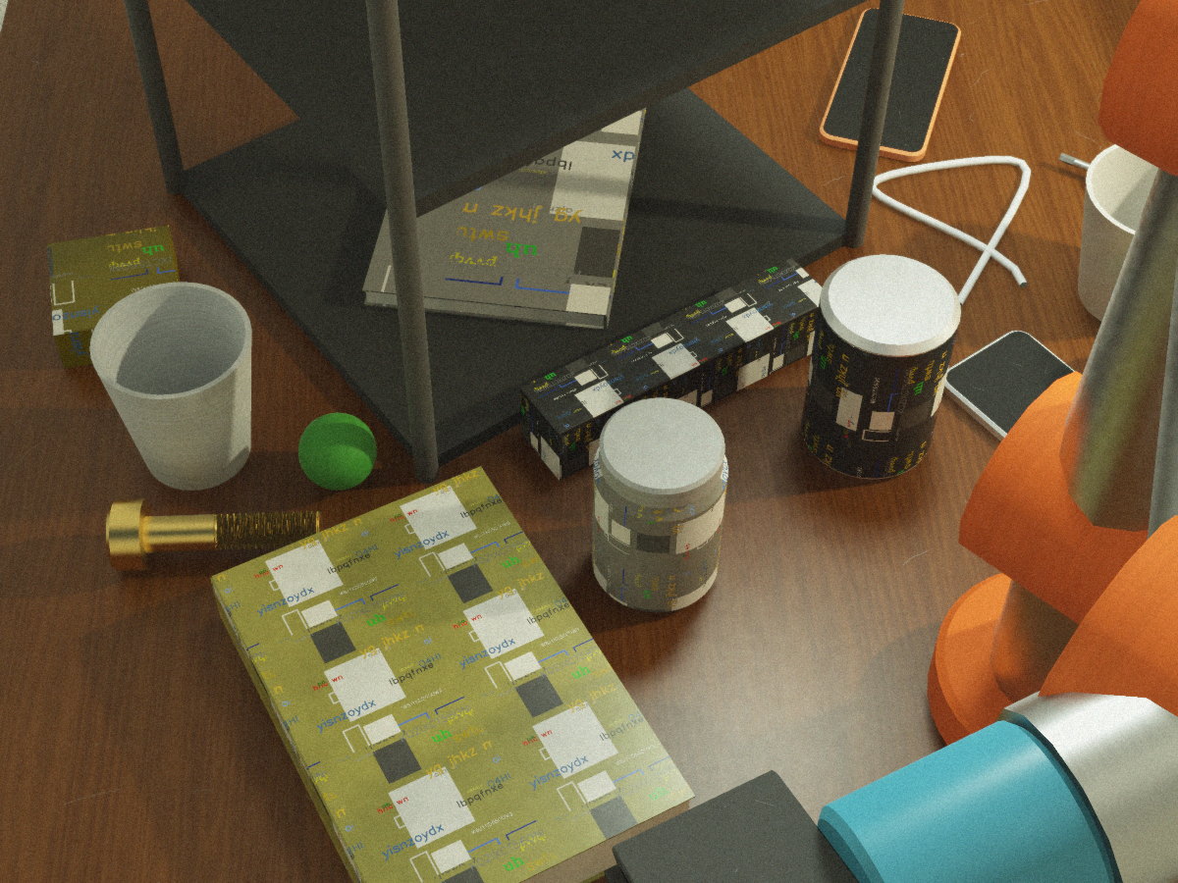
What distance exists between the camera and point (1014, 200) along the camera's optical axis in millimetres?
1166

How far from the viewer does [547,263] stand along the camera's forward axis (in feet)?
3.608

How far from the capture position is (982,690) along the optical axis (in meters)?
0.897

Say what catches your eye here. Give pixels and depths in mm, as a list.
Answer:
- box [673, 363]: 1025 mm
- bolt [195, 532]: 965 mm

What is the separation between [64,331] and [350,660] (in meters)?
0.292

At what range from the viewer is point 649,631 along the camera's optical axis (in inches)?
37.78

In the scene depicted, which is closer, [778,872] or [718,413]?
[778,872]

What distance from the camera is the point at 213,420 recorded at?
0.969 metres

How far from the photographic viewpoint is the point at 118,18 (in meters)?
1.286

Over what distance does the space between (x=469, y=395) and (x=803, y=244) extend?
0.237 meters

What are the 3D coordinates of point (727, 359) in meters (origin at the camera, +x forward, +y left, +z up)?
(1.038, -0.079, 0.046)

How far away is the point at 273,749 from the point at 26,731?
0.125 metres

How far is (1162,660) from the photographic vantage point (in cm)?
55.6

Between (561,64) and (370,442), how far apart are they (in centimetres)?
22.9

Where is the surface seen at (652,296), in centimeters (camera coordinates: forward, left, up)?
(110.1, -3.8, 8.7)

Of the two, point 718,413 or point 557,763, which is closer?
point 557,763

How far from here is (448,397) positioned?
1.048 meters

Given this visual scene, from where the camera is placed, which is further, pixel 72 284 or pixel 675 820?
pixel 72 284
